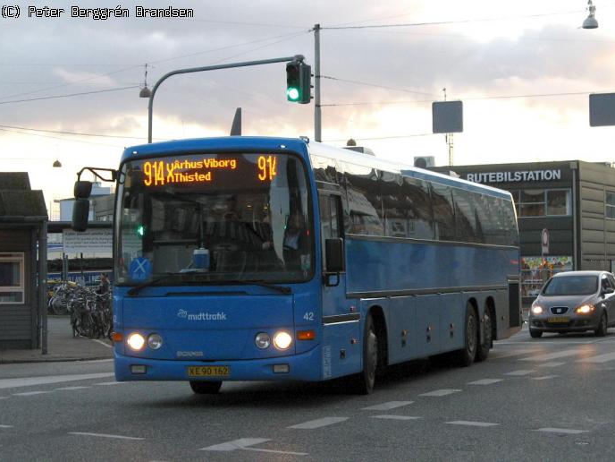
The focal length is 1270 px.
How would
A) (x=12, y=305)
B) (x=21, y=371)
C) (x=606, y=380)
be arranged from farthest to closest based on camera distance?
(x=12, y=305)
(x=21, y=371)
(x=606, y=380)

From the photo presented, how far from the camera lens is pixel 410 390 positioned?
53.1 ft

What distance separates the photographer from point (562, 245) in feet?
231

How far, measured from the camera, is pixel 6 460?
9.93 m

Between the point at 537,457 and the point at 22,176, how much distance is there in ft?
65.2

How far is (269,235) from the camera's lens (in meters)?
13.7

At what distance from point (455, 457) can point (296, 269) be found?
422cm

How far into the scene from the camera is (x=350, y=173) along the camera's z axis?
15.5m

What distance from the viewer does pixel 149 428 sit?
1203 centimetres

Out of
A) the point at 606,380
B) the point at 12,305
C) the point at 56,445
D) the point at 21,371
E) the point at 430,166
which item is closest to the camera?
the point at 56,445

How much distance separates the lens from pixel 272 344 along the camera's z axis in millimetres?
13649

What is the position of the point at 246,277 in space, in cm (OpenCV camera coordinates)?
(-66, 50, 1370)

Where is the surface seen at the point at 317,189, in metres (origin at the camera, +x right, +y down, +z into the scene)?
(0.11, -0.46, 13.97)

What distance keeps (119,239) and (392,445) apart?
16.3 ft

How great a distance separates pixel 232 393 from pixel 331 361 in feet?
8.22

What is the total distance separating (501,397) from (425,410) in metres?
1.77

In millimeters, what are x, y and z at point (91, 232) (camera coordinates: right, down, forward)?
(-6453, 40, 37942)

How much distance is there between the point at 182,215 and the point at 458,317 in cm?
741

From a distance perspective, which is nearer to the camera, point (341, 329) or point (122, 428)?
point (122, 428)

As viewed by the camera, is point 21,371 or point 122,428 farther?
point 21,371

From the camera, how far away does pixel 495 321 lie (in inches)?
904

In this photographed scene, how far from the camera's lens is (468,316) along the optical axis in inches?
826

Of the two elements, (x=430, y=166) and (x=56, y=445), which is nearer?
(x=56, y=445)
